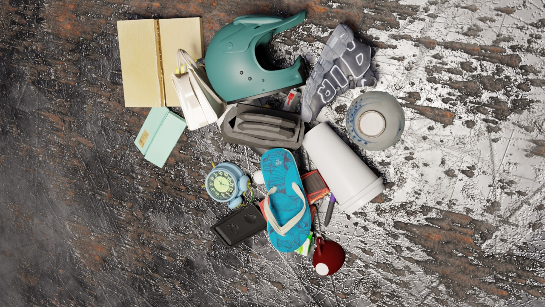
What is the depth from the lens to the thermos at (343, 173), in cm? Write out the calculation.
Edges: (312, 127), (367, 203)
True size across the line of sight ≈ 23.4 cm
Size in pixels = √((367 − 312)² + (203 − 127)²) = 94 px
Focal length ≈ 390 px
Depth = focal length × true size ÷ size in pixels = 390 × 23.4 ÷ 94 = 97.1 cm
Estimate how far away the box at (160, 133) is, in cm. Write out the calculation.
Edges: (172, 111), (145, 159)
True size across the line of sight ≈ 17.1 cm
Size in pixels = √((172 − 145)² + (159 − 111)²) = 55 px
Depth = focal length × true size ÷ size in pixels = 390 × 17.1 ÷ 55 = 121.3 cm
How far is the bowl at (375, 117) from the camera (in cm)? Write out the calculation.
Edges: (375, 90), (375, 150)
True size across the line of sight ≈ 14.7 cm
Size in pixels = 150 − 90 = 60 px
Depth = focal length × true size ÷ size in pixels = 390 × 14.7 ÷ 60 = 95.5 cm
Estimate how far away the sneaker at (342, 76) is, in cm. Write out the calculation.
Edges: (351, 28), (305, 122)
True size across the line of sight ≈ 24.6 cm
Size in pixels = √((351 − 305)² + (122 − 28)²) = 105 px
Depth = focal length × true size ÷ size in pixels = 390 × 24.6 ÷ 105 = 91.4 cm
